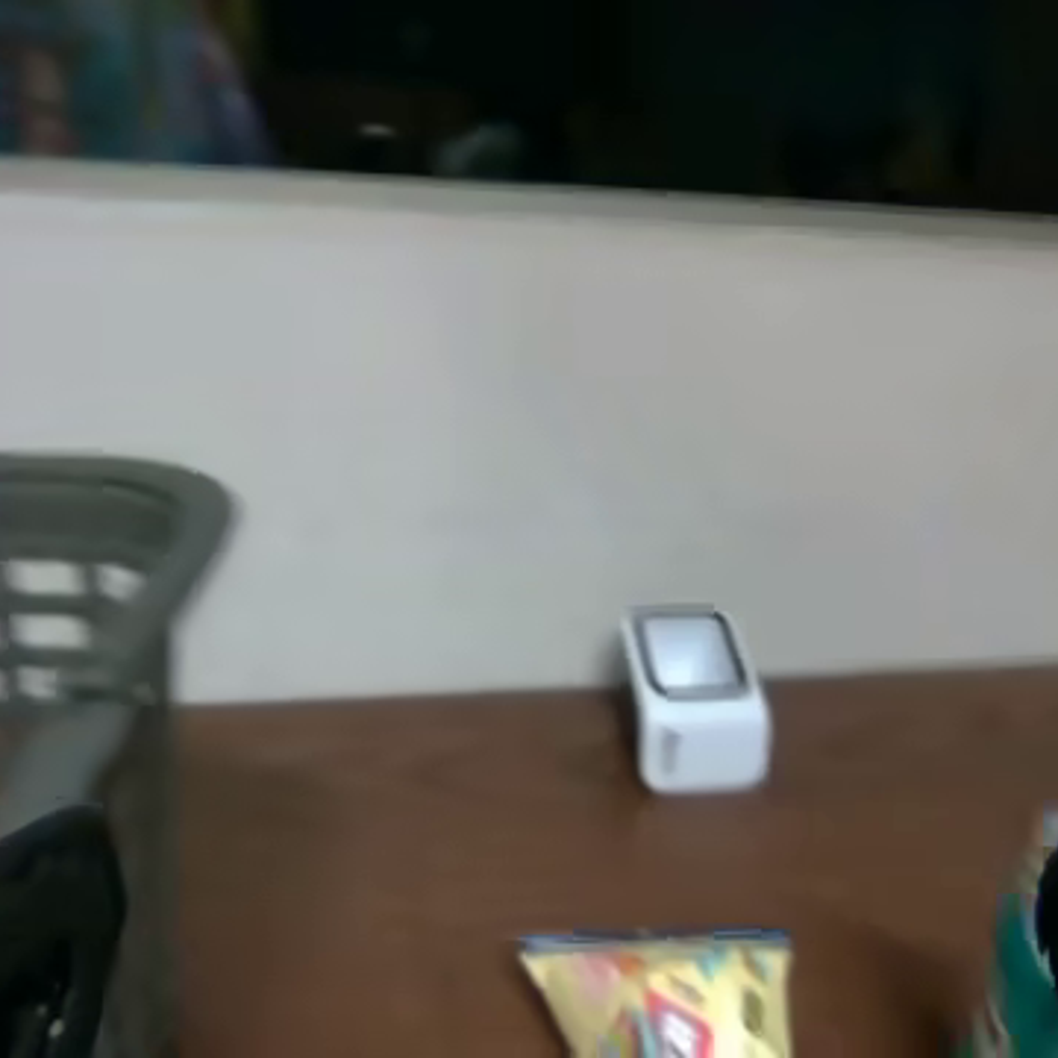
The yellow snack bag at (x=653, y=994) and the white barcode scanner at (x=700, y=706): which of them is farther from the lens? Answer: The white barcode scanner
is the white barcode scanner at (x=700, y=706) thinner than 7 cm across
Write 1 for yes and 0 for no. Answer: 0
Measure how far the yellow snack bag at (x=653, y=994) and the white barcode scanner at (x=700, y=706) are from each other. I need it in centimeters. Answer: Roughly 24.3 cm
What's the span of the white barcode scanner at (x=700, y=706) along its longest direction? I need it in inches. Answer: Roughly 5.2 in
